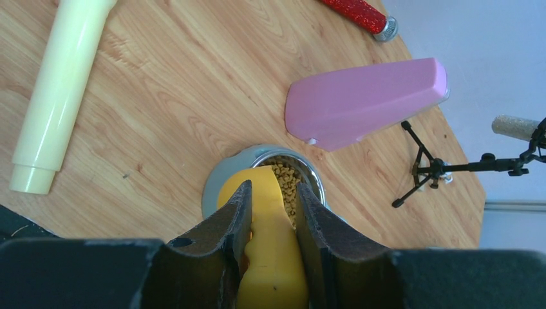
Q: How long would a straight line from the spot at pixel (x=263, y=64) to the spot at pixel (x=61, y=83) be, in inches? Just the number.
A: 9.7
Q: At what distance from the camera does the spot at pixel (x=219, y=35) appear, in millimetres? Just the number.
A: 362
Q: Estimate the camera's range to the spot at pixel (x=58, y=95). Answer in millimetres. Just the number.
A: 227
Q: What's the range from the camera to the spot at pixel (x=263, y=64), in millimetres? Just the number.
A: 402
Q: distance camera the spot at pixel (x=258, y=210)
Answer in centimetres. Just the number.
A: 13.2
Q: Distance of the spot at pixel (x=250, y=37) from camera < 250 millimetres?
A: no
